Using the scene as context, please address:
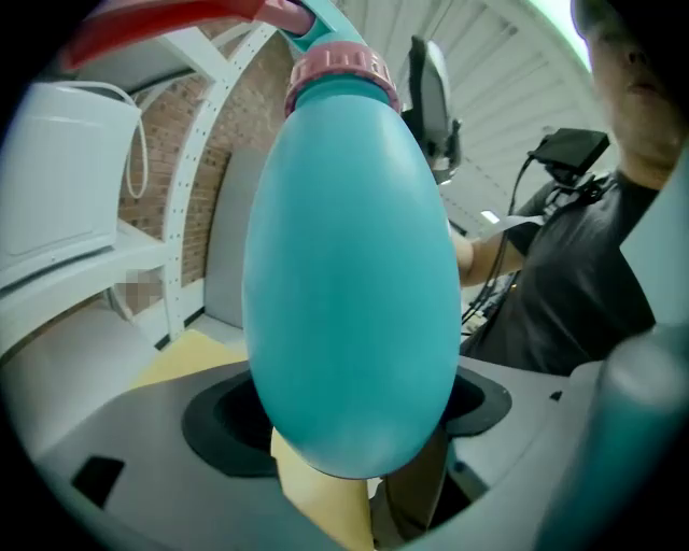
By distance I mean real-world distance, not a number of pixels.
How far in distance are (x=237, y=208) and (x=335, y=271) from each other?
4.546 feet

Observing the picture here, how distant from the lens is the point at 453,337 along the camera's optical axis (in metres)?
0.055

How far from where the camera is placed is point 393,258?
1.74 inches

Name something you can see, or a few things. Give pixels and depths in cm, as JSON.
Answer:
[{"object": "bottle", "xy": [350, 292], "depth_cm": 4.4}]

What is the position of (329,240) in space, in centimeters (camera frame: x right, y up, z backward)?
(-0.6, 1.0, -4.4)

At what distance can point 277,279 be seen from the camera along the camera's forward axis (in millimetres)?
49

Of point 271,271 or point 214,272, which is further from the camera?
point 214,272

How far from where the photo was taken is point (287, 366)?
0.051m

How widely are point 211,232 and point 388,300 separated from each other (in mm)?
1571

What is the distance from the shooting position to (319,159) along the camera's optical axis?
0.044m

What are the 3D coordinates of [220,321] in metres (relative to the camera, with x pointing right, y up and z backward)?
(-1.263, -0.447, -1.304)

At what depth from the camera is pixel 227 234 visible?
3.533ft

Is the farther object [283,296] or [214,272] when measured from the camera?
[214,272]

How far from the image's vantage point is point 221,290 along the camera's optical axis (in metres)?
1.209

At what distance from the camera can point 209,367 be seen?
0.337m

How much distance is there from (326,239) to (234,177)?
1438 mm

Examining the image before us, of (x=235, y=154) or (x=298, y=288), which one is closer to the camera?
(x=298, y=288)
